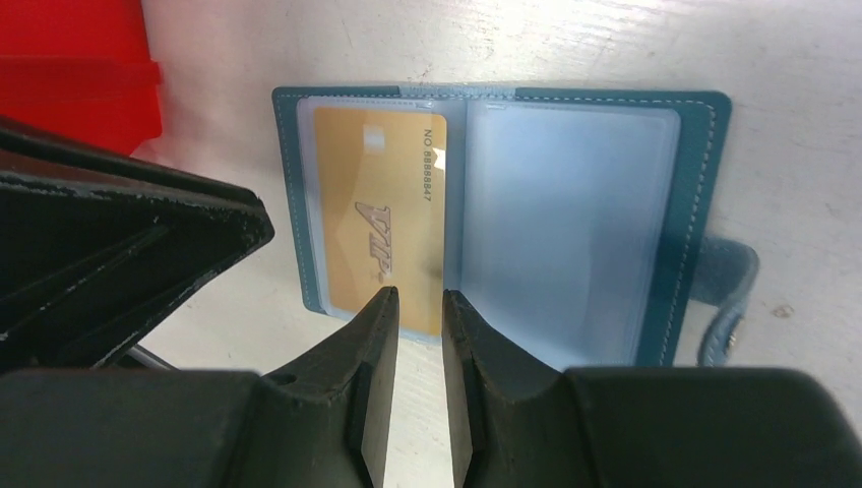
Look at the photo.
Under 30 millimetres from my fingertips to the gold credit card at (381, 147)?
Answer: No.
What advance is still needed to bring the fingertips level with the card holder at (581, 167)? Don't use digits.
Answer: Twenty-seven millimetres.
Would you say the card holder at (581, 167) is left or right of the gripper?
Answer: Right.
